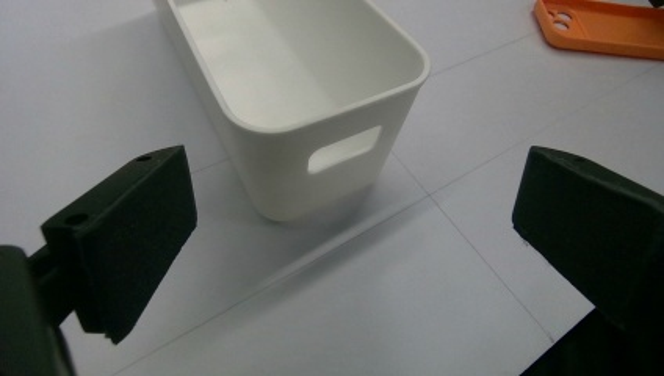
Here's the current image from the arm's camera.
Input: depth from camera for the surface at 101,356
(in centimeters)
Output: approx. 16.6 cm
Input: Which lies at the greater depth: the case located at 602,30 or the bin located at 298,71?
Output: the case
Input: Could you work out the distance between the surface at 364,243 and the case located at 602,30? (in centimeters)
Output: approx. 35.3 cm
Input: Tell me the distance from the viewpoint to the surface at 364,243. (in centimeters)
Output: approx. 20.8 cm
Input: Could you tell me how far apart the surface at 101,356 and the bin located at 298,71 really are? (in centimeters)
Output: approx. 23.0 cm
Input: Distance of the surface at 270,182 from the lens? (in centimeters)
Output: approx. 16.4 cm
Input: What is the direct line distance between the surface at 270,182 and the surface at 660,155? (in centimeters)
Output: approx. 30.4 cm
Input: Of the surface at 470,115 and the surface at 354,317, which has the smaller depth?
Output: the surface at 354,317
